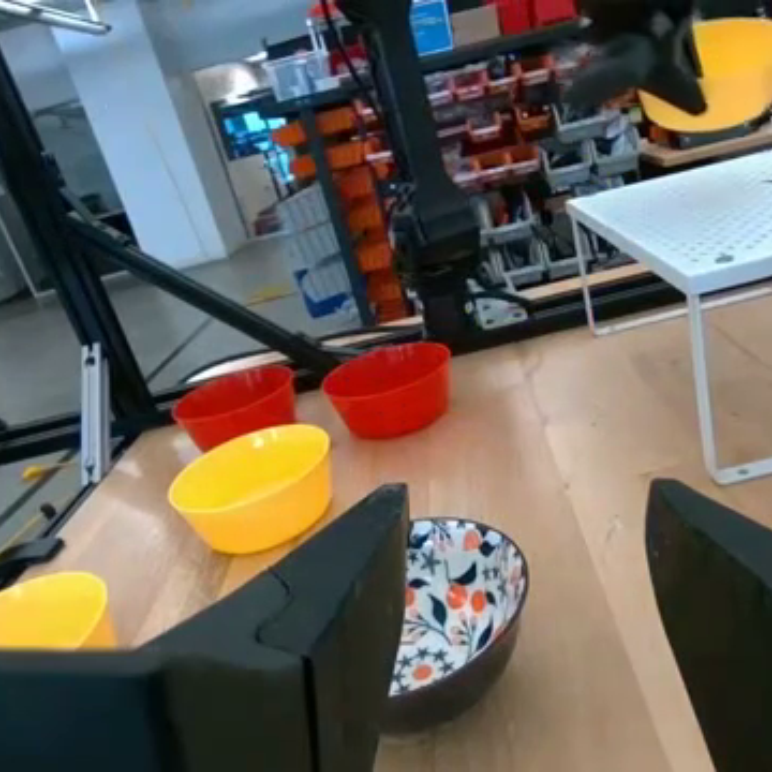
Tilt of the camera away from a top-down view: 69°
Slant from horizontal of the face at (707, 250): 0°
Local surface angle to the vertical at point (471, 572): 34°
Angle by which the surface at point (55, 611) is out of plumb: 25°
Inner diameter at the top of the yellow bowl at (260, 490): 0.111 m
